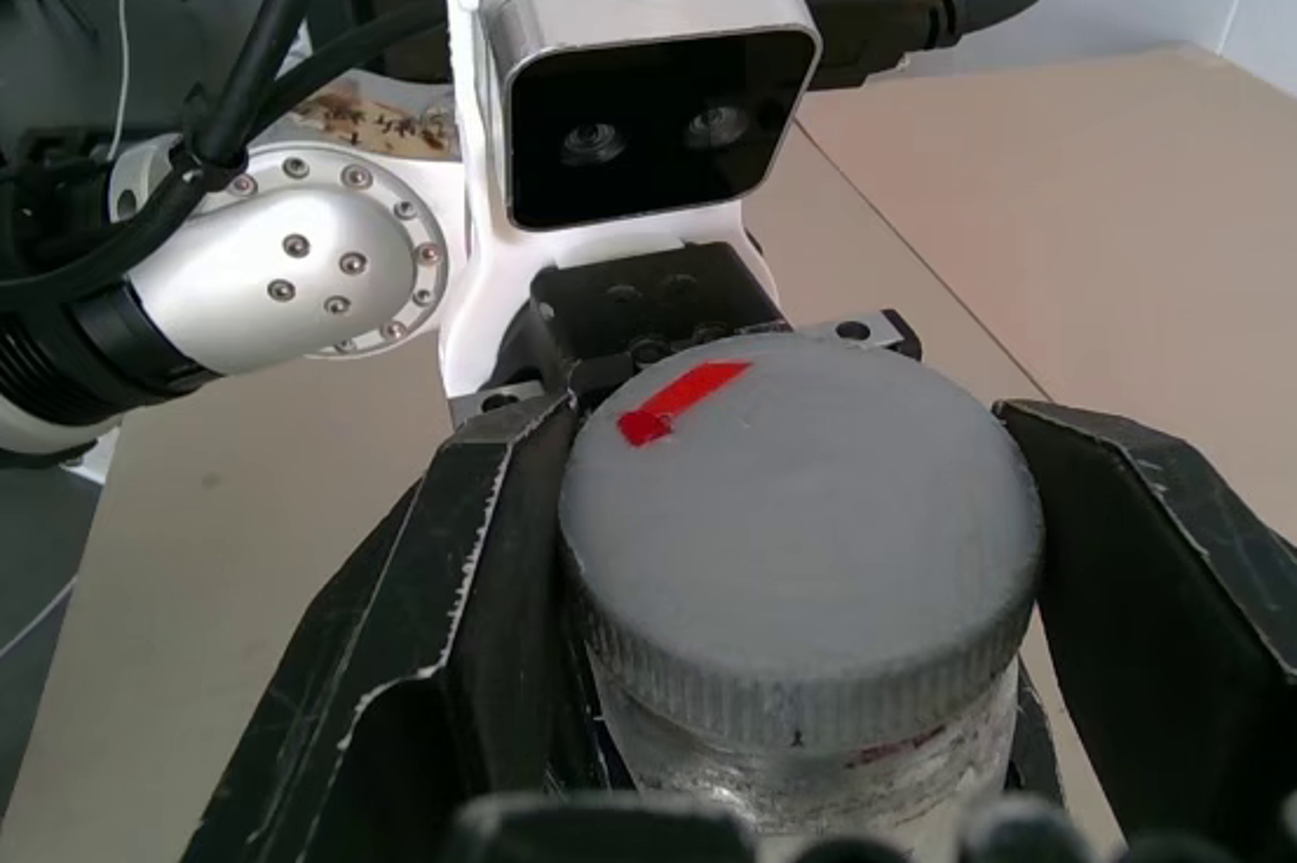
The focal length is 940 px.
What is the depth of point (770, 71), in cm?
12.2
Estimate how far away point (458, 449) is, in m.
0.08
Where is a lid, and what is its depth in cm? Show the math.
Location: (798, 528)
Edges: (568, 541), (1040, 541)
Span in the image = 1040 - 568 = 472 px
Physical span: about 4.2 cm
Depth = focal length * physical span / span in the image = 940 * 4.2 / 472 = 8.4 cm
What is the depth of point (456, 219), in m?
0.22
